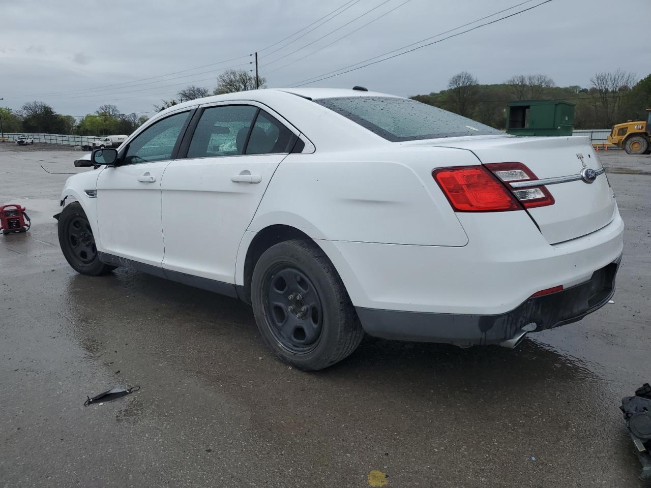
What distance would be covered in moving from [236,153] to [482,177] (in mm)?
1721

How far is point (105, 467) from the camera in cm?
232

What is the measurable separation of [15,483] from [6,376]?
1.19 m

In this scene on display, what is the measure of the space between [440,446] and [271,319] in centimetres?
129

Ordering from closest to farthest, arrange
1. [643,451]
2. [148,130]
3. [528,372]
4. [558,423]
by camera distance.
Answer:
1. [643,451]
2. [558,423]
3. [528,372]
4. [148,130]

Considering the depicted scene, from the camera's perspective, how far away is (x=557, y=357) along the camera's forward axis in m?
3.35

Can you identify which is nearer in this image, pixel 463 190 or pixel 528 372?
pixel 463 190

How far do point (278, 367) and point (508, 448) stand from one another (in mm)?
1420

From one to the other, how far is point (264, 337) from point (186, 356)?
1.79ft

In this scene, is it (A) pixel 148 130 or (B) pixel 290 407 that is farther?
(A) pixel 148 130

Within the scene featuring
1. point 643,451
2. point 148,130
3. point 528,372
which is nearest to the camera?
point 643,451

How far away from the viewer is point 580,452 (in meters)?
2.37

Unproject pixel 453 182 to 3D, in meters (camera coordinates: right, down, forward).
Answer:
(0.59, -0.28, 2.43)

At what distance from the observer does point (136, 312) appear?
4.31m

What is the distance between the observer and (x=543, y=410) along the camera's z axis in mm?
2732

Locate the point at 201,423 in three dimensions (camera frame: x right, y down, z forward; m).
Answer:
(-0.62, 0.90, 2.65)

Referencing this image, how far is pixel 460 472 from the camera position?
225 centimetres

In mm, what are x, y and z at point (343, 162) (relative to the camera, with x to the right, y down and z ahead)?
(92, -423, 2766)

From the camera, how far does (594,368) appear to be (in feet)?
10.5

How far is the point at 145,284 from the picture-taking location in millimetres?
5090

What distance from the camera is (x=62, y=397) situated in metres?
2.94

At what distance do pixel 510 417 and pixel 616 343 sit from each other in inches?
53.9

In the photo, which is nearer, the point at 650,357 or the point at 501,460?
the point at 501,460
